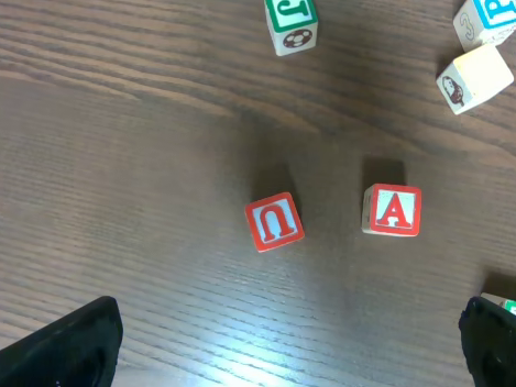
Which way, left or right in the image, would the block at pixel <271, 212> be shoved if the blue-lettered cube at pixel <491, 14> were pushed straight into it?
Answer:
Left.
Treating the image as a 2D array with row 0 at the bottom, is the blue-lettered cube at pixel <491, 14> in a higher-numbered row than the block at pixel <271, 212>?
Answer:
Yes.
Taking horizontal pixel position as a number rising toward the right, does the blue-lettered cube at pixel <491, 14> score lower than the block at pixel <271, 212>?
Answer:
No.
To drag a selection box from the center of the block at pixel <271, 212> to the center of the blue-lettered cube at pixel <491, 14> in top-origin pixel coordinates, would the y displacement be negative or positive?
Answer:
Negative.
